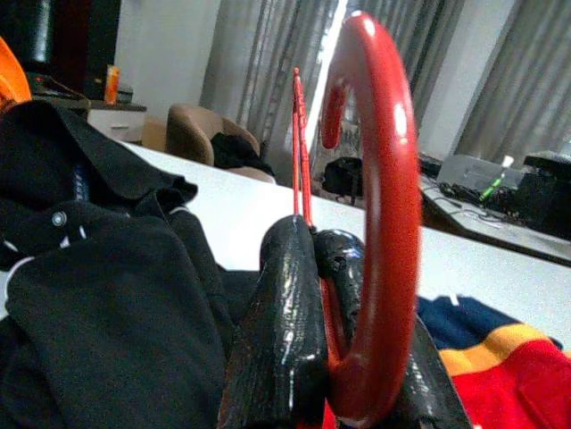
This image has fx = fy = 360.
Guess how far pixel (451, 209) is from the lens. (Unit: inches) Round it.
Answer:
46
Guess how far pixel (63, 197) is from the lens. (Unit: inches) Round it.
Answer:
12
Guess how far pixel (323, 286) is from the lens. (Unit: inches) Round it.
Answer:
3
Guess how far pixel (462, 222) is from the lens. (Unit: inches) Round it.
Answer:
39
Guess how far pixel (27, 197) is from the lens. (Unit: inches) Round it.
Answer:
11
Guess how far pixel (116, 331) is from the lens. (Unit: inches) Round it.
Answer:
7
